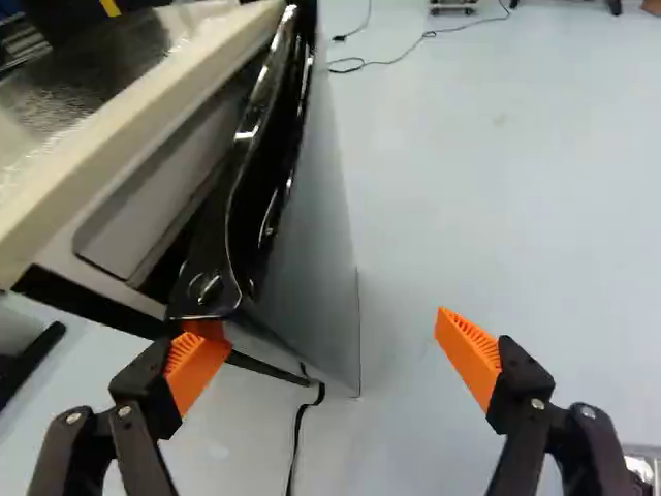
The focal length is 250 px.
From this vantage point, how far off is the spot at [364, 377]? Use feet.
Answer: About 2.6 ft
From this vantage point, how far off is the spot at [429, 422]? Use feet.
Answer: About 2.3 ft
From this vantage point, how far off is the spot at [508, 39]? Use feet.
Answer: About 6.3 ft
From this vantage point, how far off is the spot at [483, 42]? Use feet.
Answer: About 6.3 ft
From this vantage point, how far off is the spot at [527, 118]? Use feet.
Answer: About 4.6 ft
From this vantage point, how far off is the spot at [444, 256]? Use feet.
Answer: About 3.2 ft
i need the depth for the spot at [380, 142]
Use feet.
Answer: About 4.7 ft
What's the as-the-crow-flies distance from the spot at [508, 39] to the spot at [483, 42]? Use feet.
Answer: About 0.7 ft
